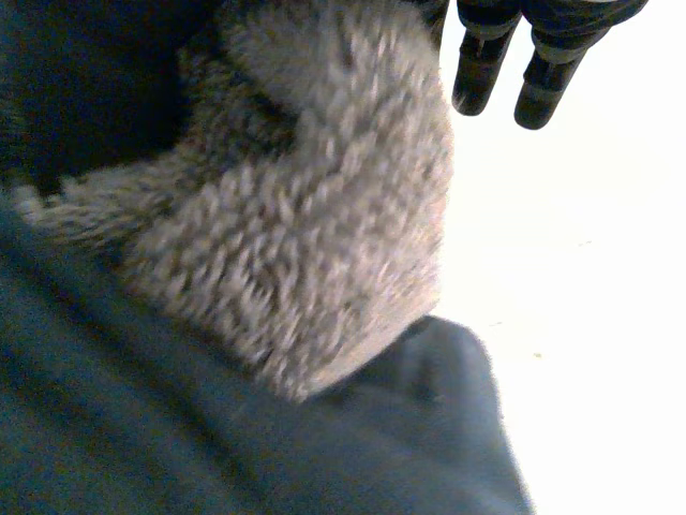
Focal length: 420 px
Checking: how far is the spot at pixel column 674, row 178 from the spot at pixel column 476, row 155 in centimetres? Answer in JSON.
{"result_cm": 22.1}
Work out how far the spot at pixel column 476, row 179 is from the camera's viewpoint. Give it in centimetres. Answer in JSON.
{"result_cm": 50.5}
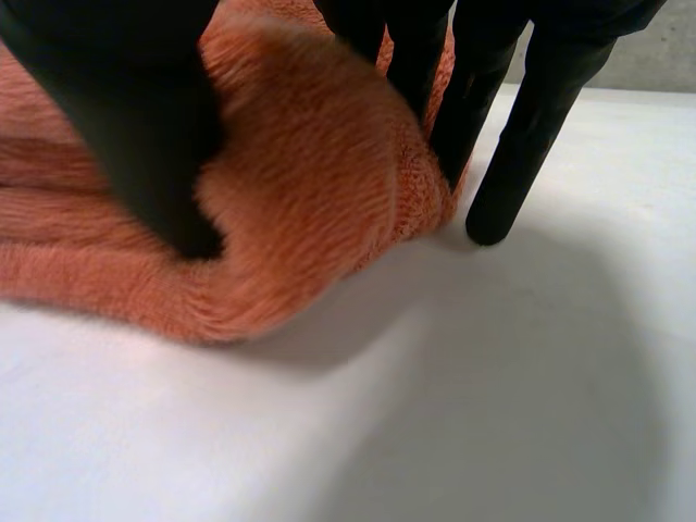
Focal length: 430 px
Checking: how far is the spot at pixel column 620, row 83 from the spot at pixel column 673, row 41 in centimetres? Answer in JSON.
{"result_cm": 6.1}
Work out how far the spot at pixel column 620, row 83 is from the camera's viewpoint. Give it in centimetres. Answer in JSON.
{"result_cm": 52.5}
